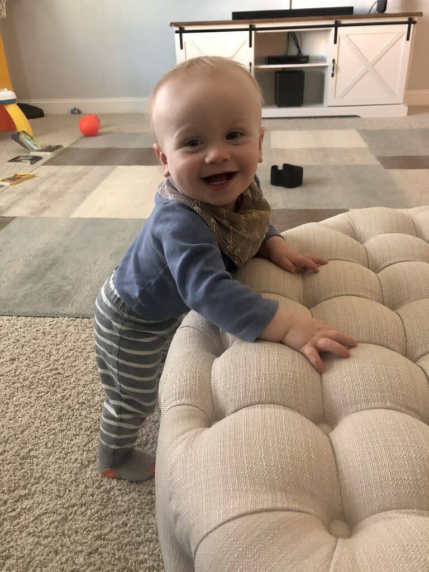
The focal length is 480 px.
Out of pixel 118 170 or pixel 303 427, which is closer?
pixel 303 427

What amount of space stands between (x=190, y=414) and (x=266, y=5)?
129 inches

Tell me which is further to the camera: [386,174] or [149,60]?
[149,60]

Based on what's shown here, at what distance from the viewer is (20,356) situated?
3.70ft

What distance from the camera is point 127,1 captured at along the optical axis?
125 inches

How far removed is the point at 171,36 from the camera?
128 inches

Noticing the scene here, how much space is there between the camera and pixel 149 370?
782mm

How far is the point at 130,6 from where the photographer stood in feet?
10.5

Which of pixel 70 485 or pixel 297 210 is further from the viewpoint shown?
pixel 297 210

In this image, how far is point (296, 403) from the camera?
21.2 inches

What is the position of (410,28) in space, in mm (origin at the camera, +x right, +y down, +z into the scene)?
(1165, -1526, 2861)

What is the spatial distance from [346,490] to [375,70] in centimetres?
308

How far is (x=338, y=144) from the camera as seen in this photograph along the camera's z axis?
2.51 meters

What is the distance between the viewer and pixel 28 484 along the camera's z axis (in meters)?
0.84

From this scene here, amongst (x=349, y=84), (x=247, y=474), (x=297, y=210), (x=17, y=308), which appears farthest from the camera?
(x=349, y=84)

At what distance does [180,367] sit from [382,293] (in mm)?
343

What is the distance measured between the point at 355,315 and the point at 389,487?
0.26 m

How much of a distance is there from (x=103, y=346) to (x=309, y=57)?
300 cm

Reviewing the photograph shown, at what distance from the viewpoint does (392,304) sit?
2.39 ft

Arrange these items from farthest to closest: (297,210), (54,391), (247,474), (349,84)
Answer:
1. (349,84)
2. (297,210)
3. (54,391)
4. (247,474)

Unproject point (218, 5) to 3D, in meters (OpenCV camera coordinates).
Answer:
(0.02, -1.83, 3.15)

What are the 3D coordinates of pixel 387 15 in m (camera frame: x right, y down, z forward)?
(1.01, -1.57, 2.80)

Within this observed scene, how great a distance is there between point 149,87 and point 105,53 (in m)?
0.37
